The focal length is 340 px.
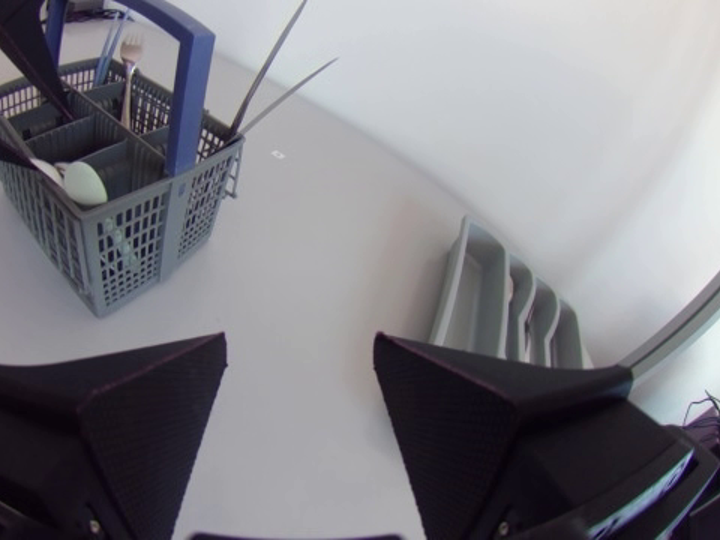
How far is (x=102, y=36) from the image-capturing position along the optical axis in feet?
1.629

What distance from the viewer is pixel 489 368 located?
0.231ft

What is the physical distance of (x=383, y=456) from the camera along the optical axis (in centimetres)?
26.1

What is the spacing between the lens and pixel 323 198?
451 mm

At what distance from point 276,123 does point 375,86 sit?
0.771 feet

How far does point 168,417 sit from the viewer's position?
6.7cm

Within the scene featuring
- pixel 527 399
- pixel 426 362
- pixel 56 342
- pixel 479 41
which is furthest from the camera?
pixel 479 41

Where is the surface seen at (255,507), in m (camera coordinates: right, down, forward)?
(-0.064, 0.167, 0.187)

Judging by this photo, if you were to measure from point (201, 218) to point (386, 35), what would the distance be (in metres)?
0.546

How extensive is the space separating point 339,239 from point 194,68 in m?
0.289

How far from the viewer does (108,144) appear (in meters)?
0.194

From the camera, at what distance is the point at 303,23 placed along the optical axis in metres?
0.578

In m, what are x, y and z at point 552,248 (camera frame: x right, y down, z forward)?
(0.445, -0.043, 0.693)

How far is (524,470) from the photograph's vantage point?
44 millimetres

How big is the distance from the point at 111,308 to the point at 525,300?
51.7 cm

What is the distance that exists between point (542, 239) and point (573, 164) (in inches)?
7.25

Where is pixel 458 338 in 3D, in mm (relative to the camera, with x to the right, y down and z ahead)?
(122, 83, 402)

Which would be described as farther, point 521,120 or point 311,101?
point 311,101

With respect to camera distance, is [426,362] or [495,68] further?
[495,68]

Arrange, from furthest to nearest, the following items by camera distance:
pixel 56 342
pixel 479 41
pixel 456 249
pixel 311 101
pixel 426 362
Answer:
pixel 311 101 → pixel 479 41 → pixel 456 249 → pixel 56 342 → pixel 426 362

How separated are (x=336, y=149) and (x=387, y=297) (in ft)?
1.018

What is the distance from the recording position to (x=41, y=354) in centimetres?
16.1

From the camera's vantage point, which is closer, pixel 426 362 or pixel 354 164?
pixel 426 362
